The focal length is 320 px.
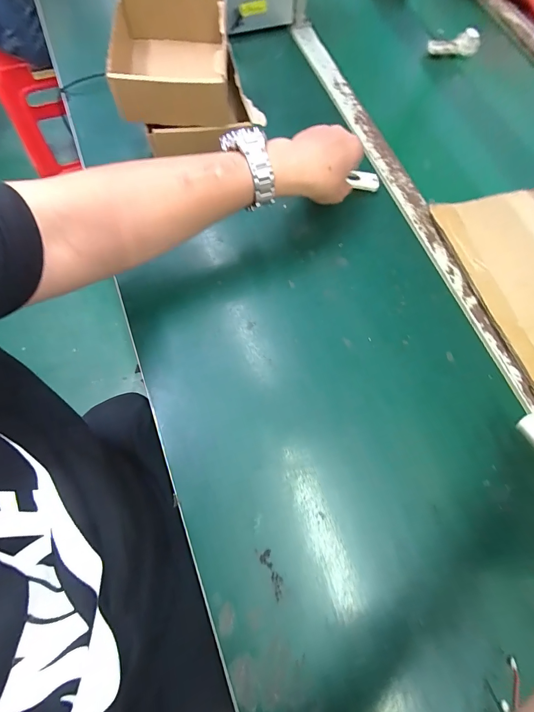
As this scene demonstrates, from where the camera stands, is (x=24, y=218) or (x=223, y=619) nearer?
(x=24, y=218)

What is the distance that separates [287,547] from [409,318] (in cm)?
29.7

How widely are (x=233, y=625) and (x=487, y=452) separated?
1.021 feet

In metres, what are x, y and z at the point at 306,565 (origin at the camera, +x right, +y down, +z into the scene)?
(0.038, 0.204, 0.307)

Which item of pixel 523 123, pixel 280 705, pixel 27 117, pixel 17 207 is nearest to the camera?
pixel 17 207

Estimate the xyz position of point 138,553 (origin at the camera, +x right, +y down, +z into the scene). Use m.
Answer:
(-0.143, 0.220, 0.352)

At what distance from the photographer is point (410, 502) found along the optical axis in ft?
1.133

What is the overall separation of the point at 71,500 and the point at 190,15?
1.991ft

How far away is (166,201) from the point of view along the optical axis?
0.289 meters

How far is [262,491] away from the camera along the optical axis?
331 millimetres

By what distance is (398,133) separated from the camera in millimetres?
744

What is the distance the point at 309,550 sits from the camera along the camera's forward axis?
31.1 centimetres

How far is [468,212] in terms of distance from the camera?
0.445 m

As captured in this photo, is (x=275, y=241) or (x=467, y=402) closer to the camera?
(x=467, y=402)

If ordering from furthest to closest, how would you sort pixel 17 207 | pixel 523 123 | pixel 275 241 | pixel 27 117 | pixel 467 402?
pixel 27 117 > pixel 523 123 > pixel 275 241 > pixel 467 402 > pixel 17 207

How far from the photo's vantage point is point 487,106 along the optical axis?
2.214 ft

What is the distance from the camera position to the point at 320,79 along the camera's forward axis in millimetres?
521

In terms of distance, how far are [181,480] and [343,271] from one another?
0.320 m

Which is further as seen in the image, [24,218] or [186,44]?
[186,44]

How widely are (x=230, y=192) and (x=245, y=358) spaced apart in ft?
0.569

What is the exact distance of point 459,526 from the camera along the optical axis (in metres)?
0.335

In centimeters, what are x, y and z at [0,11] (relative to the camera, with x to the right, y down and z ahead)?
(-64.7, -83.7, 76.8)

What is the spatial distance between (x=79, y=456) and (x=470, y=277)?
50.9 cm
